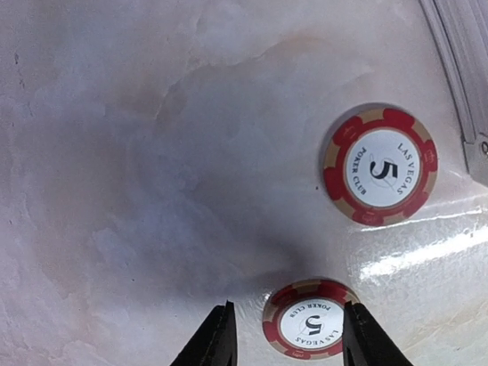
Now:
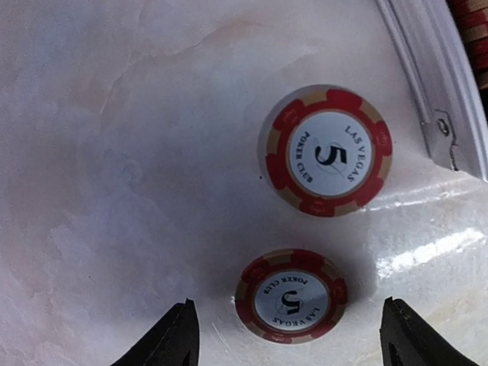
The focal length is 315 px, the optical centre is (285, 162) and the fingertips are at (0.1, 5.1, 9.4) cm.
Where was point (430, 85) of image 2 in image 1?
[477, 110]
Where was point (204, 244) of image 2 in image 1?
[256, 250]
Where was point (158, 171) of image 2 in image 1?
[215, 179]
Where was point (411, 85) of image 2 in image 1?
[458, 108]
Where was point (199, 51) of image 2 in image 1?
[260, 62]
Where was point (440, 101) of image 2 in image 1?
[485, 126]
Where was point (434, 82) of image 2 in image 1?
[481, 107]
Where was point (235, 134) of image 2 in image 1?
[295, 146]
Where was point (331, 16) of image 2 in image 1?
[388, 37]
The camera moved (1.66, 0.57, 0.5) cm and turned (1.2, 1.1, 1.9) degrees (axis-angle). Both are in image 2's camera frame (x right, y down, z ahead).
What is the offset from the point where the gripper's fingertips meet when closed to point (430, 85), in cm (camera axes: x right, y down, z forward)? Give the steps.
In image 1: (477, 110)
Lens distortion: too large to triangulate
Estimated depth ≈ 8.2 cm
Right of the camera ≈ 4.2 cm
Down from the camera ≈ -2.2 cm
From the fingertips = (right, down, depth) - fingertips = (4.2, -2.2, 8.2) - (0.1, 5.1, 9.4) = (4.1, -7.3, -1.2) cm
Is that point where the fingertips would close? no
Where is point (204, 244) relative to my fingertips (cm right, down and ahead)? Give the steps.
In image 1: (256, 250)
Lens distortion: small
With the camera's turn undone = (256, 250) rotated by (-1.2, -1.1, -1.9) degrees = (253, 258)
Parallax in x = 253 - 204 = 49 px
Pixels from centre = 253 - 285 = -32 px
Depth = (focal length × move right - pixels from centre × move ahead) / parallax = (315 × 1.66 - (-32) × 0.5) / 49 = (522.9 - (-16)) / 49 = 538.9 / 49 = 11.0 cm
Right of the camera ≈ -3.0 cm
Down from the camera ≈ 3.0 cm
From the fingertips = (right, down, depth) - fingertips = (-3.0, 3.0, 11.0) - (0.1, 5.1, 9.4) = (-3.1, -2.1, 1.6) cm
Is that point where the fingertips would close? no
